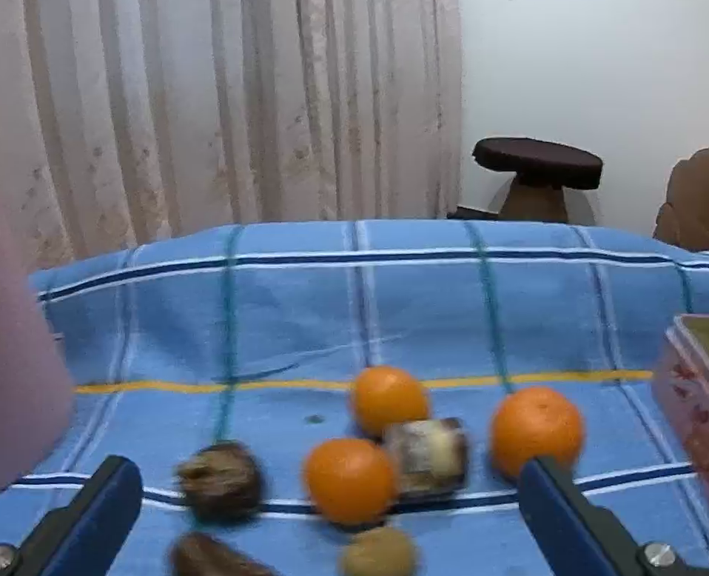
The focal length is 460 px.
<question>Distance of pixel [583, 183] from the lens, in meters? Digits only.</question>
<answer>1.780</answer>
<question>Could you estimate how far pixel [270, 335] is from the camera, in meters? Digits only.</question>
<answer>0.258</answer>
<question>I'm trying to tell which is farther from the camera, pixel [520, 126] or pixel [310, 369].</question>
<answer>pixel [520, 126]</answer>
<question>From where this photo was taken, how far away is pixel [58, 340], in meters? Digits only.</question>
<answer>0.274</answer>
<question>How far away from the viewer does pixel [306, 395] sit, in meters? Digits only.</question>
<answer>0.238</answer>
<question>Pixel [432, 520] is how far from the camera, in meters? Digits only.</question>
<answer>0.171</answer>
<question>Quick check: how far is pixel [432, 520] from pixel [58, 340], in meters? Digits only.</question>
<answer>0.274</answer>
